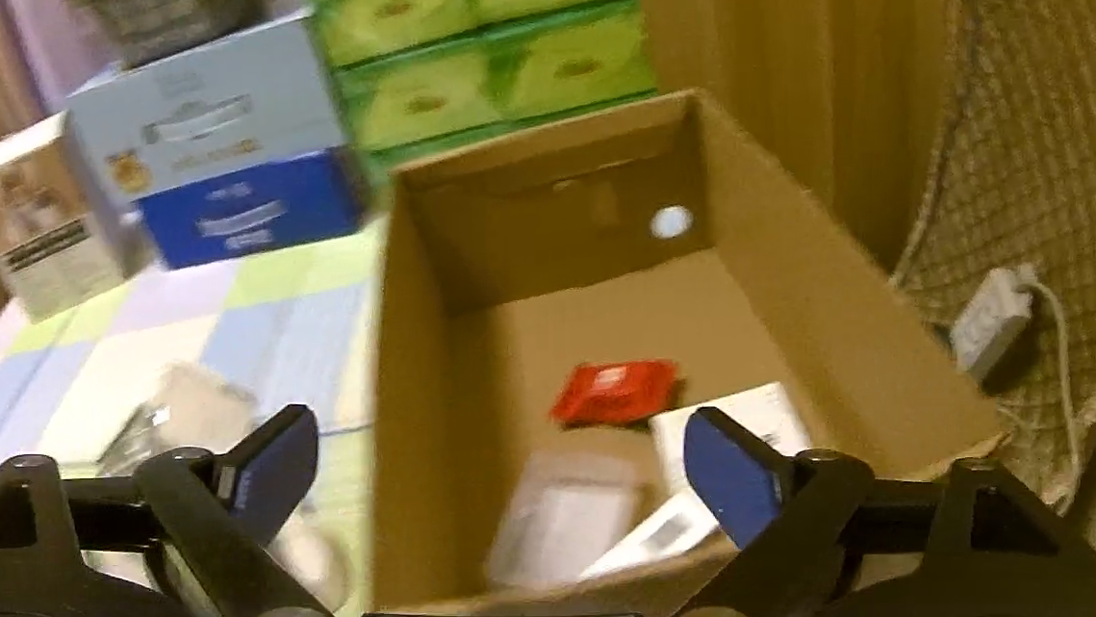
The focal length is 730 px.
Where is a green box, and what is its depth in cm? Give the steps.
Location: (570, 59)
Endpoints: (494, 77), (644, 43)
Size in pixels = sqrt((644 - 494)**2 + (77 - 43)**2) = 154 px
True size ~ 11.9 cm
Distance from the camera = focal length * true size / size in pixels = 730 * 11.9 / 154 = 56.4 cm
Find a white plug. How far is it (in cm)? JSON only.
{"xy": [997, 311], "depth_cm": 60.6}
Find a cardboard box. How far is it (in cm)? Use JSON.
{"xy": [249, 98], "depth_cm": 58.2}
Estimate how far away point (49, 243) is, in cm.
62.5
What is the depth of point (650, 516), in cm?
32.3
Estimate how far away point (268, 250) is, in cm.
65.9
